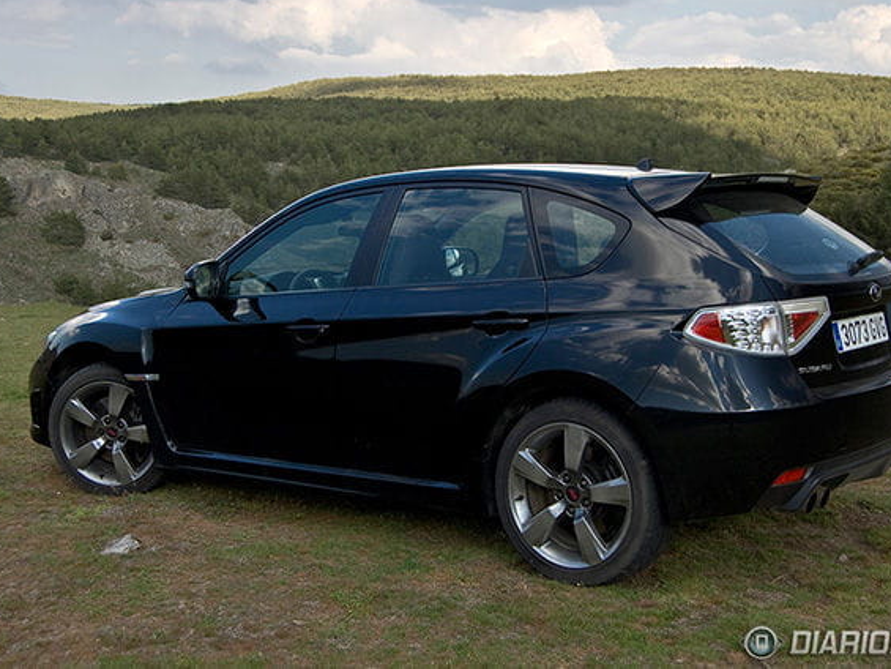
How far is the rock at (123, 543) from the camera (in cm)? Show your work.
Opposite edges: (101, 554), (136, 537)
Real size ≈ 16.9 cm
Size in the image = √((136 - 101)² + (554 - 537)²) = 39 px
Focal length ≈ 960 px
Distance from the camera = focal length × real size / size in the image = 960 × 16.9 / 39 = 416.0 cm
